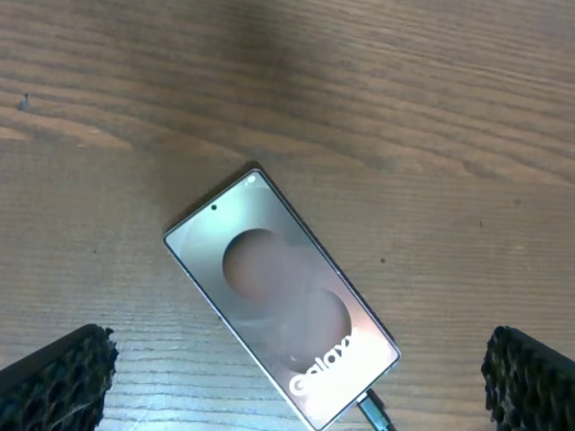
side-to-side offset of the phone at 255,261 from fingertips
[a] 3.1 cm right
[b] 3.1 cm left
b
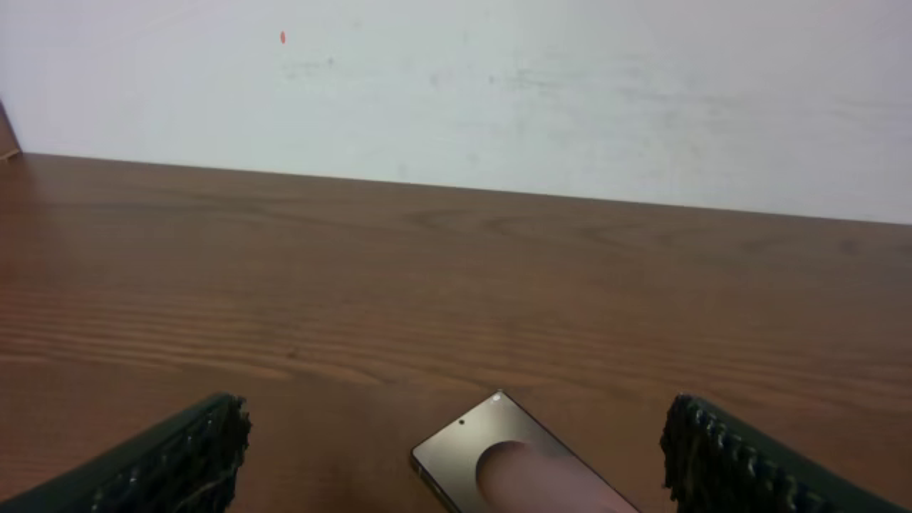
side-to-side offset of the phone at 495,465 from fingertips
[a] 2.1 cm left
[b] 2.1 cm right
b
